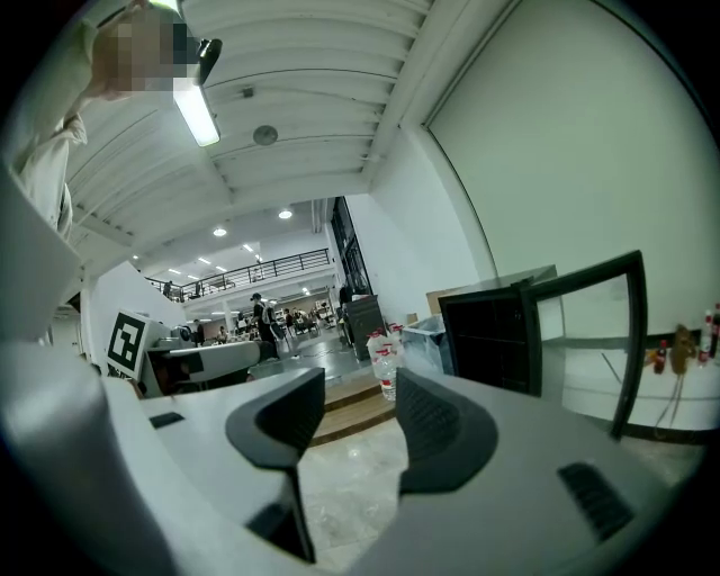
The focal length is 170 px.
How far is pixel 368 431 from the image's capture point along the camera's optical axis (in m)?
1.156

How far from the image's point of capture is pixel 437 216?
1334 mm

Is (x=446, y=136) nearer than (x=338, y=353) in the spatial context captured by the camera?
Yes

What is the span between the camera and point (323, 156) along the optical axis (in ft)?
5.867

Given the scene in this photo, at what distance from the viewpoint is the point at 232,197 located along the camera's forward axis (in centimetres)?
174.1

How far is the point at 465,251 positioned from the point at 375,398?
5.224 feet

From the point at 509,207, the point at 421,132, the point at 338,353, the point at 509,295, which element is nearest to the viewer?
the point at 509,295

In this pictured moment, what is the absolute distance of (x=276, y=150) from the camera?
144.6 centimetres

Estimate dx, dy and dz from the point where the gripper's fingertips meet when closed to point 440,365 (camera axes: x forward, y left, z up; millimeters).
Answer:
(812, -505, -445)

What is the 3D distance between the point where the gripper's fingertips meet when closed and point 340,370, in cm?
236.9

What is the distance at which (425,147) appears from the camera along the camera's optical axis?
120.9 centimetres

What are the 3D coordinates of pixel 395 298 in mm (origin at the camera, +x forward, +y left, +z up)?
(2492, -546, -222)

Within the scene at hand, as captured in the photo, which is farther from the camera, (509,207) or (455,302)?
(509,207)

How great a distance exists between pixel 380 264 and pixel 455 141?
6.412 feet

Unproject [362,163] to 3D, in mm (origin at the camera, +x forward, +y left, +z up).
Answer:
(2110, -55, 1712)

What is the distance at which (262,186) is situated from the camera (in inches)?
73.76

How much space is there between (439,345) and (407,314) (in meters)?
1.299

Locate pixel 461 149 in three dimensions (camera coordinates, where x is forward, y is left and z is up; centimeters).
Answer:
(104.3, -84.7, 111.3)

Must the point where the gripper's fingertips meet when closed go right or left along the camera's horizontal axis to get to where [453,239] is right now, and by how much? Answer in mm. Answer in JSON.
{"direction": "right", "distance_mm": 767}

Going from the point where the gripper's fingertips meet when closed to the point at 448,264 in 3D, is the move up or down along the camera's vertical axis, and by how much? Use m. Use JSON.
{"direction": "up", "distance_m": 0.217}

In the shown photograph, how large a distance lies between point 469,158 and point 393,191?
3.210 feet

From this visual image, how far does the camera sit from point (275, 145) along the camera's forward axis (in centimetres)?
137.7

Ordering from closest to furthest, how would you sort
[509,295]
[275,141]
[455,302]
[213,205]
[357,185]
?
[509,295] < [455,302] < [275,141] < [213,205] < [357,185]

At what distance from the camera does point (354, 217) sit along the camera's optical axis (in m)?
3.346

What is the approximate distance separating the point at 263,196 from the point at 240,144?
0.743m

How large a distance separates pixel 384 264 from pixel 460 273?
1.448m

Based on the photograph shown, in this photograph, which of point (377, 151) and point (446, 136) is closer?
point (446, 136)
